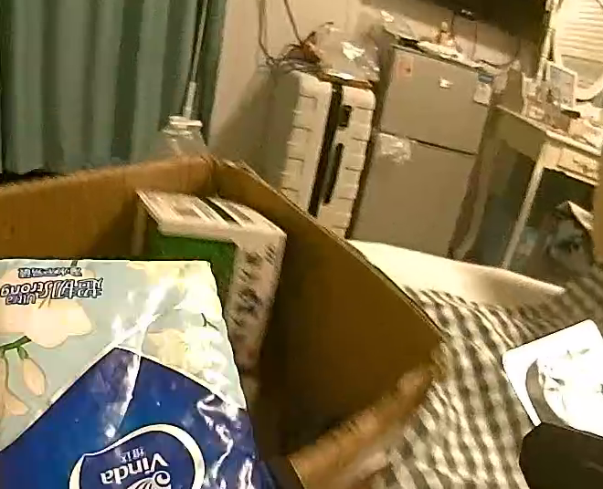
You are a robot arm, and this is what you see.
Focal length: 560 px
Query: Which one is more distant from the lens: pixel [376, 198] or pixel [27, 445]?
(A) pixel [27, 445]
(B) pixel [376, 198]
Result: B
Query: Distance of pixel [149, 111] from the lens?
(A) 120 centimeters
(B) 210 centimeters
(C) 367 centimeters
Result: B
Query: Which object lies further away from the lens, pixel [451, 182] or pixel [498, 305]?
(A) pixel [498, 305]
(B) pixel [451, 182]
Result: B
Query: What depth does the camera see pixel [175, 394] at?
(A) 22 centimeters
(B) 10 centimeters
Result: B
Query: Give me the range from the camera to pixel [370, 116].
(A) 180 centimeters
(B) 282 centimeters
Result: A
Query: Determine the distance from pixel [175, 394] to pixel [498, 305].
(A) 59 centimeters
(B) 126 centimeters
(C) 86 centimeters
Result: A
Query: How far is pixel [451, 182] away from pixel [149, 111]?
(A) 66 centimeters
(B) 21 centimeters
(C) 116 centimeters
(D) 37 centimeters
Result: C
